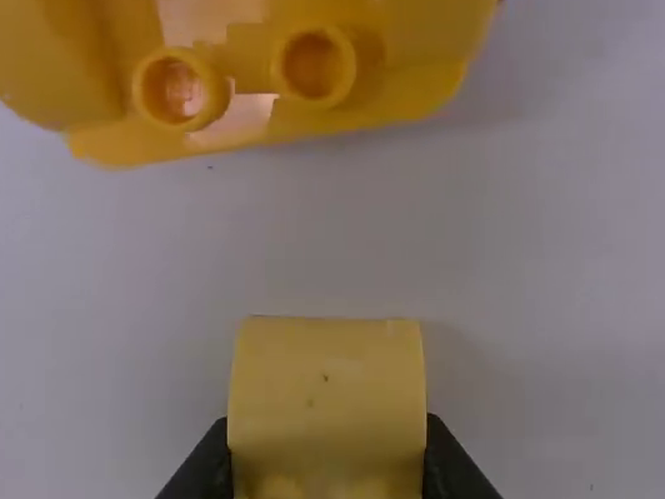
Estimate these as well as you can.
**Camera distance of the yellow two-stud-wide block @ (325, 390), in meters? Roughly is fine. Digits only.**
0.08

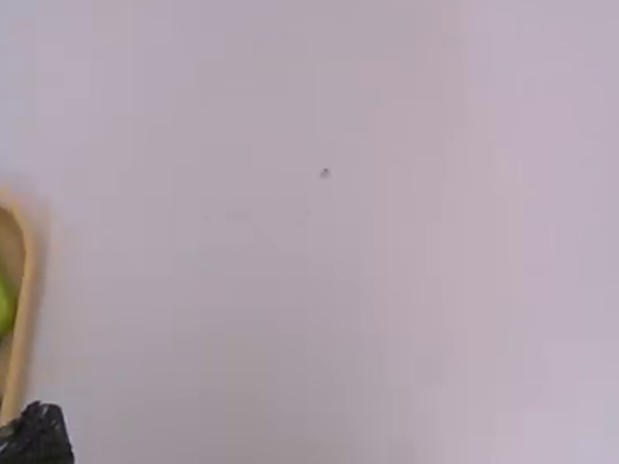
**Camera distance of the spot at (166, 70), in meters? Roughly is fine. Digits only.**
0.31

